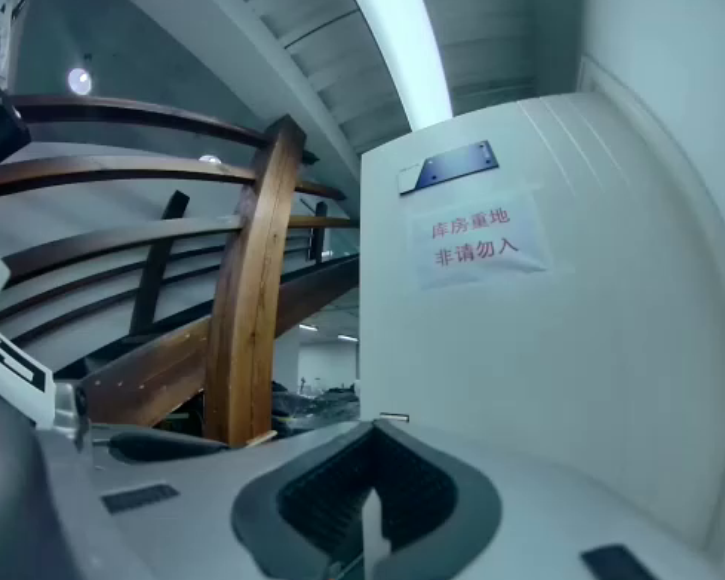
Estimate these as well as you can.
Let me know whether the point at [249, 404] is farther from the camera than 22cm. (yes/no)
yes

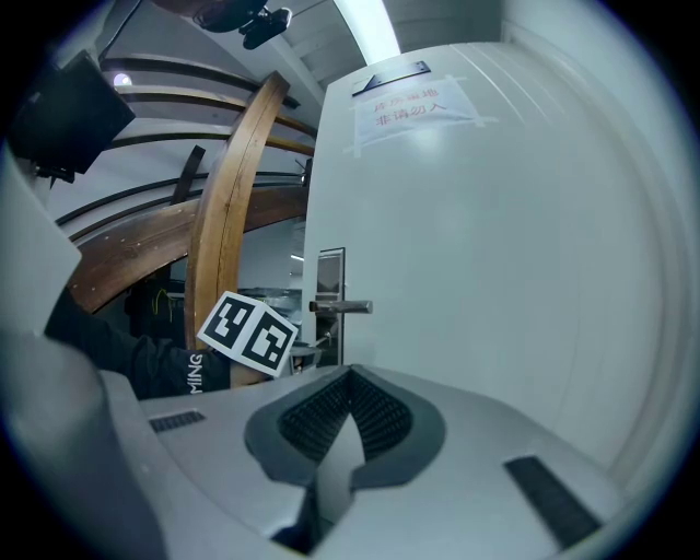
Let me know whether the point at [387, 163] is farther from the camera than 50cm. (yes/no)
no

